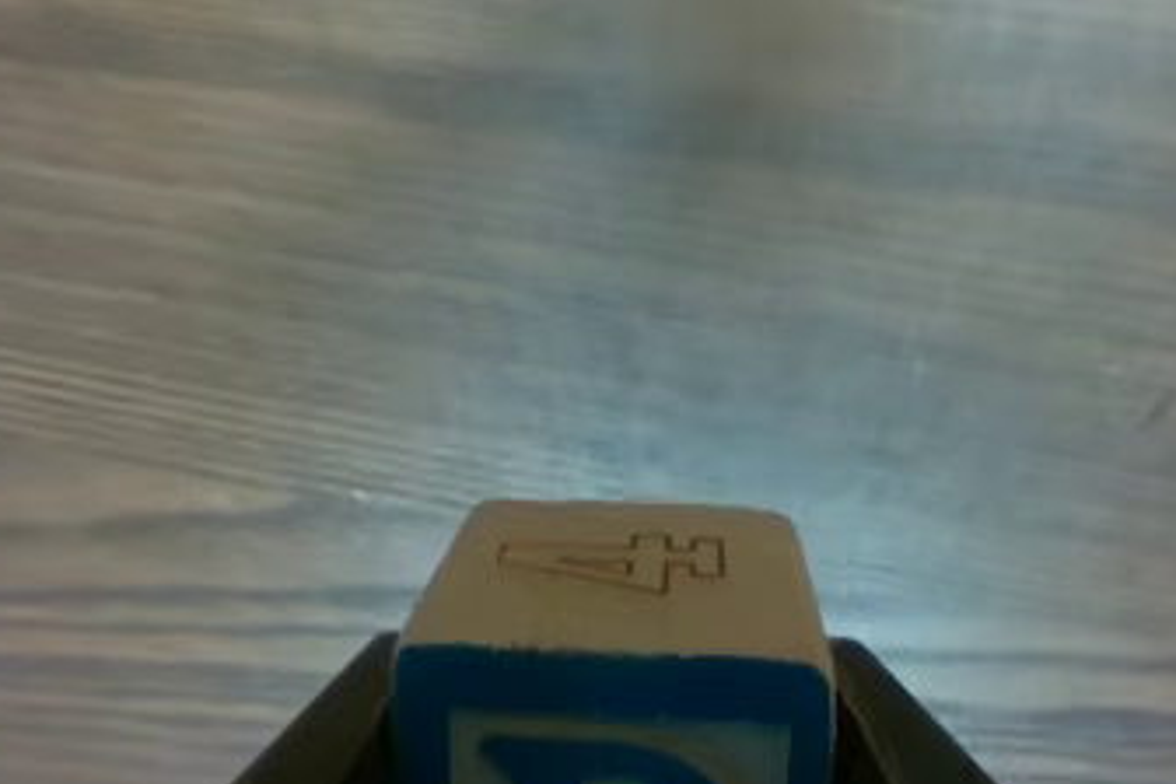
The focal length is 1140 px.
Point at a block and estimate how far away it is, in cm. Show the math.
Position in the image: (610, 712)
Edge pixels: (393, 710), (831, 710)
Size in pixels = 831 - 393 = 438 px
Physical size ≈ 3.0 cm
Distance = focal length × physical size / size in pixels = 1140 × 3.0 / 438 = 7.8 cm
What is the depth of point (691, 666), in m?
0.075
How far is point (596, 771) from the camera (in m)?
0.076
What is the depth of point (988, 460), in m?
0.204
